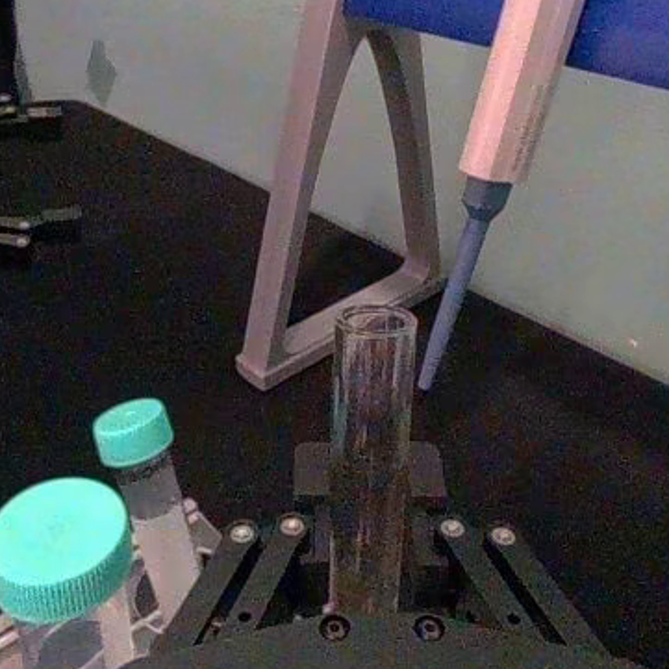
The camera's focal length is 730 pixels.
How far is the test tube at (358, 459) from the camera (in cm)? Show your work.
Actual span: about 1.5 cm
Edges: (330, 458), (407, 461)
Span in the image = sqrt((407 - 330)^2 + (461 - 458)^2) = 77 px
Depth = focal length * actual span / span in the image = 730 * 1.5 / 77 = 14.2 cm
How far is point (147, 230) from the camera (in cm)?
58.6
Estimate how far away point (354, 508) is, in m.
0.141
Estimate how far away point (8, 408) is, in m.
0.405
